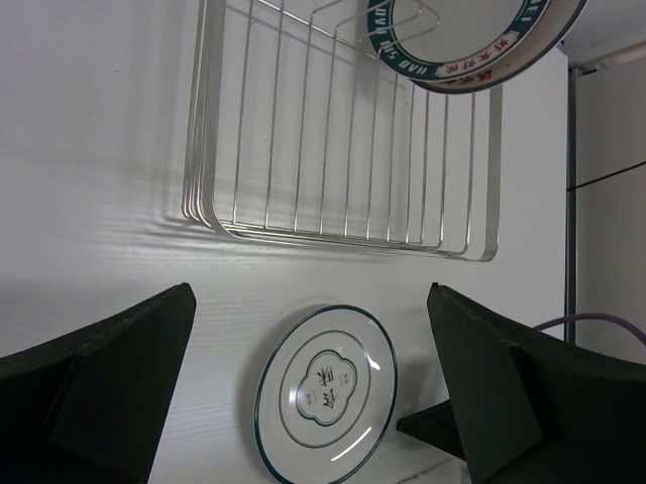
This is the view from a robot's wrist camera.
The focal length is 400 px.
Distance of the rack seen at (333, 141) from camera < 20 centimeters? nope
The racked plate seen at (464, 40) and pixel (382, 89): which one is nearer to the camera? racked plate seen at (464, 40)
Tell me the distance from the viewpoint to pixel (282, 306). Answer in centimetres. 36.9
